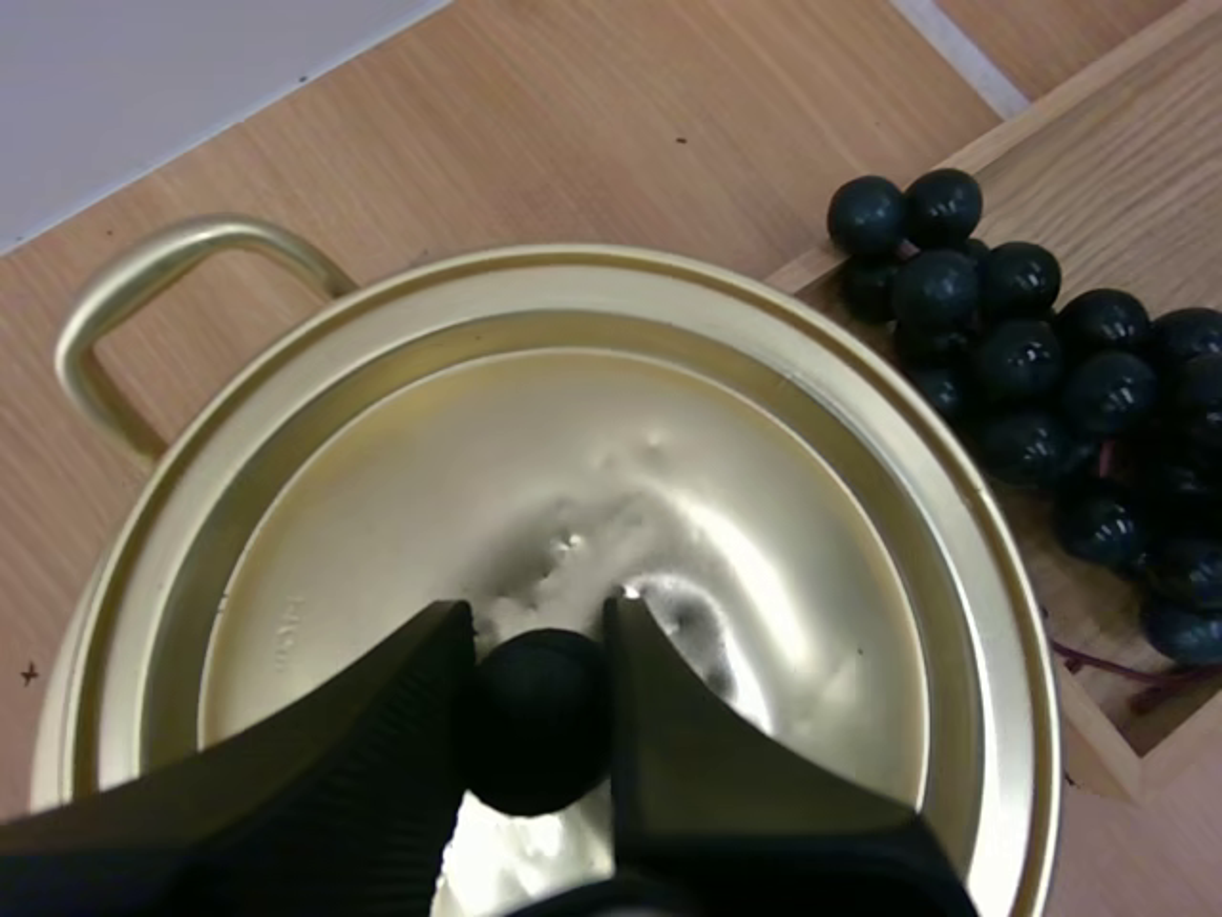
What's the actual width across one of the grapes?
[A] 0.9 centimeters
[B] 2.1 centimeters
[C] 0.4 centimeters
B
what depth is the grapes at
[A] 17.6 centimeters
[B] 30.1 centimeters
A
